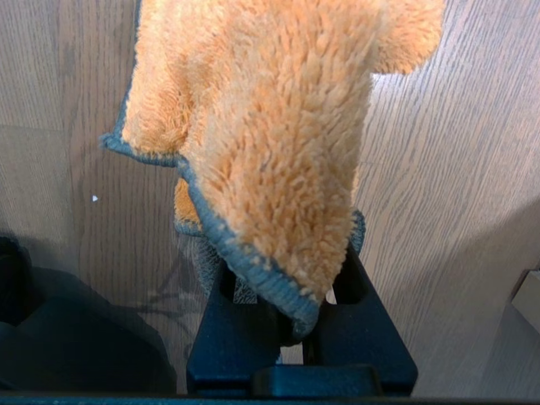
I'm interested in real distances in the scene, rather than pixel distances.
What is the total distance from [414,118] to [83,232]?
42.6cm

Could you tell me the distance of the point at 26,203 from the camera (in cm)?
44.4

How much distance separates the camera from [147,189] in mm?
434

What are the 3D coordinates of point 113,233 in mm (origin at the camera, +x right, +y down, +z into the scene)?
(-206, 41, 462)

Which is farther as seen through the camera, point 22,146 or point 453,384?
point 453,384

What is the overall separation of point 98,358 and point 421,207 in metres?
0.442

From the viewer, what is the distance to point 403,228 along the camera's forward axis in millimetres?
455

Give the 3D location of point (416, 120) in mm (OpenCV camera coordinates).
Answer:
(157, -88, 395)

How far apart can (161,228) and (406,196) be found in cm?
30.4

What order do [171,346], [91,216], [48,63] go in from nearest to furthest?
1. [48,63]
2. [91,216]
3. [171,346]

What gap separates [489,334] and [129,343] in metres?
0.516

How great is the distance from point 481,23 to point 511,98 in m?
0.085

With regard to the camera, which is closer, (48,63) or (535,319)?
(48,63)

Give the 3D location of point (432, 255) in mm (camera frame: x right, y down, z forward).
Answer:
(208, 68, 472)

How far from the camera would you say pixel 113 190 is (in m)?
0.436

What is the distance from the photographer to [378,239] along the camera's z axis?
46.3 cm

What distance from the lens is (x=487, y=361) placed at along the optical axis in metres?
0.547

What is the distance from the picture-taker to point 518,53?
0.366 metres

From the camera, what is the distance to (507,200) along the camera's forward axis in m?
0.438

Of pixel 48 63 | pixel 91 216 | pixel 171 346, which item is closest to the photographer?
pixel 48 63

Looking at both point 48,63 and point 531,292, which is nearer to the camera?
point 48,63

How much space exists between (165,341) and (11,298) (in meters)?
0.218

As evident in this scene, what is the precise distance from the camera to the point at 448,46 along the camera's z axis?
362 mm
